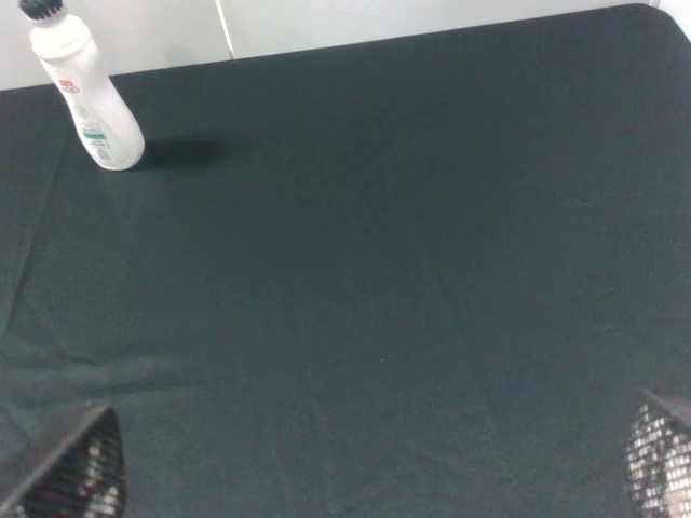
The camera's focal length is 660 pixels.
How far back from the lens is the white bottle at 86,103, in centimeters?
approximately 49.9 cm

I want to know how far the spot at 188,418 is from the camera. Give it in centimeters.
approximately 41.0 cm

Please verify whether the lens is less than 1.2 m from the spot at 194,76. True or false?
true

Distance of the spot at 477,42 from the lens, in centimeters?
approximately 65.1 cm

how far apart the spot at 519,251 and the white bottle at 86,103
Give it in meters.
approximately 0.340 m

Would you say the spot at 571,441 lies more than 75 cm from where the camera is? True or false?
false

